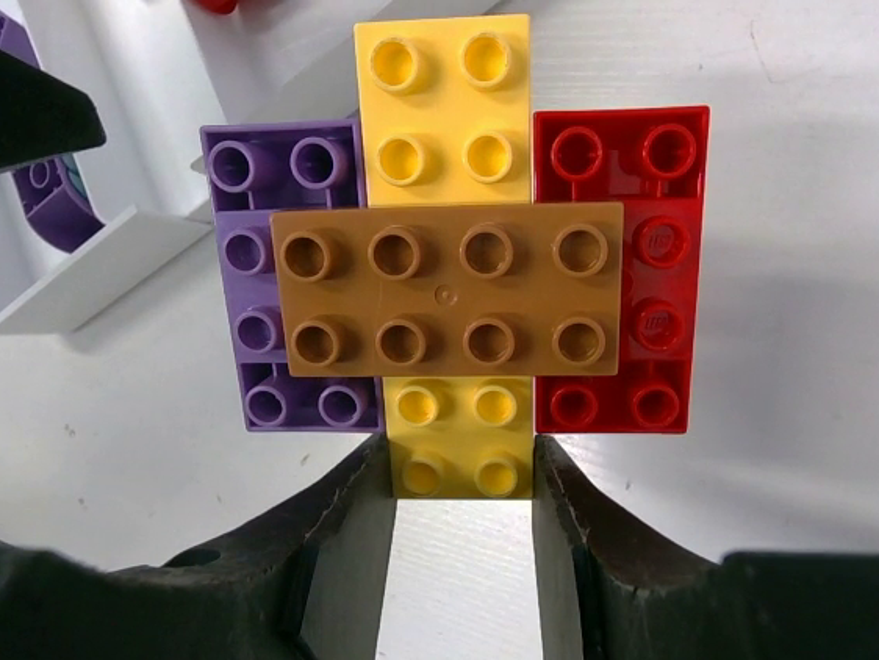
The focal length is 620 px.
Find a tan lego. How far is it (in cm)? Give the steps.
Pixel: (416, 290)
Edges: (280, 293), (619, 288)
Span in pixels = sqrt((619 - 280)^2 + (293 - 288)^2) = 339 px
Actual span ≈ 6.1 cm
Depth = focal length * actual span / span in pixels = 620 * 6.1 / 339 = 11.2 cm
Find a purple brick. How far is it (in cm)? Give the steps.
Pixel: (288, 165)
Edges: (207, 172), (362, 161)
Span in pixels = sqrt((362 - 207)^2 + (172 - 161)^2) = 155 px
Actual span ≈ 2.9 cm
Depth = focal length * actual span / span in pixels = 620 * 2.9 / 155 = 11.6 cm
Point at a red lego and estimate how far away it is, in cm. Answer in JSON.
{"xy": [638, 157], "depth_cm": 11.3}
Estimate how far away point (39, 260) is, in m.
0.339
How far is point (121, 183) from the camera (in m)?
0.284
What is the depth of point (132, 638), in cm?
3.1
